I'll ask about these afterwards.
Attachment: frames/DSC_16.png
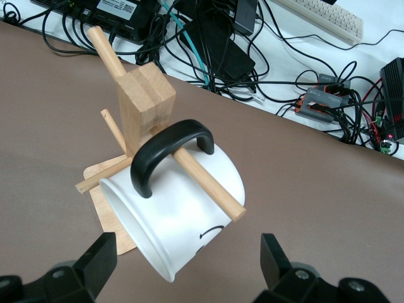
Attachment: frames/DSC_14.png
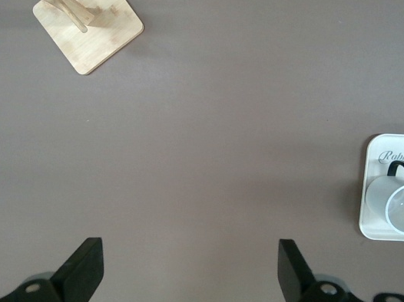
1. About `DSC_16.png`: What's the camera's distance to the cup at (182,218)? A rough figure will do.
16cm
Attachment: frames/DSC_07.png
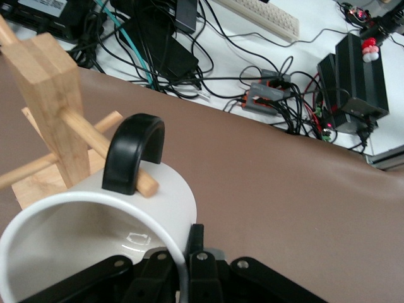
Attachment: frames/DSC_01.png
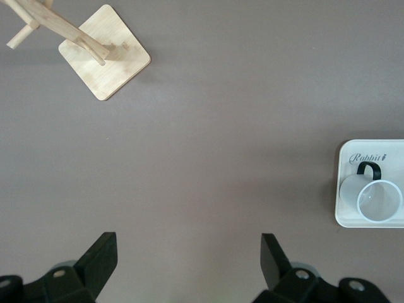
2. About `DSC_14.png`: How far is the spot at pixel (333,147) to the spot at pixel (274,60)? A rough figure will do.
21cm
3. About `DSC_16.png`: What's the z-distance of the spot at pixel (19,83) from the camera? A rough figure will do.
46cm
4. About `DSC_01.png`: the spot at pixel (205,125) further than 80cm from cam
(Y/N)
N
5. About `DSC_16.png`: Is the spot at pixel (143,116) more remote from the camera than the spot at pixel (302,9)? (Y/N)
N
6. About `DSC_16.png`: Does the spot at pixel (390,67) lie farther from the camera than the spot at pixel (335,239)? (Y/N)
Y
